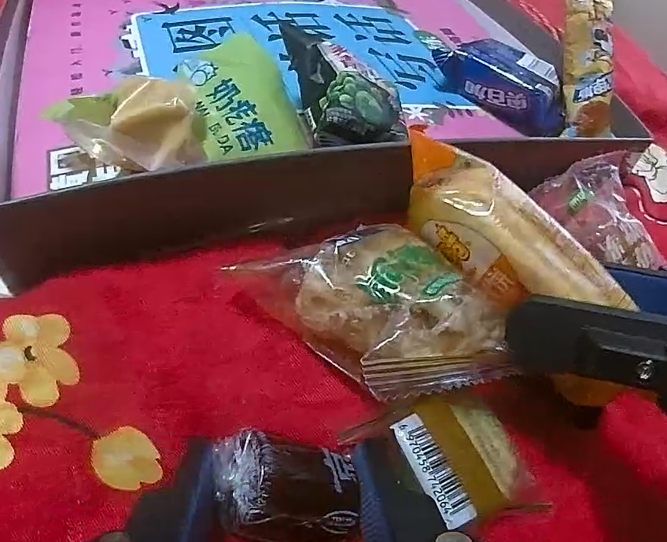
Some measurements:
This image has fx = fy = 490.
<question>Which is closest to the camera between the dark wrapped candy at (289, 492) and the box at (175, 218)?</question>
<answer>The nearer one is the dark wrapped candy.</answer>
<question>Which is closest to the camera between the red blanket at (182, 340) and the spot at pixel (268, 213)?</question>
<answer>The nearer one is the red blanket at (182, 340).</answer>
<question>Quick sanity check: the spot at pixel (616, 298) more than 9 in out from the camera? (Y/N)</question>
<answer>N</answer>
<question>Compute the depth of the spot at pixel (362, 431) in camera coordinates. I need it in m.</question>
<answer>Looks like 0.122 m.</answer>
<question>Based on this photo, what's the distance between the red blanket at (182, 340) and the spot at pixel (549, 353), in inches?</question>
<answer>The distance is about 3.8 in.</answer>
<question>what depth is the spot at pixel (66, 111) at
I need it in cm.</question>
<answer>Roughly 13.1 cm.</answer>
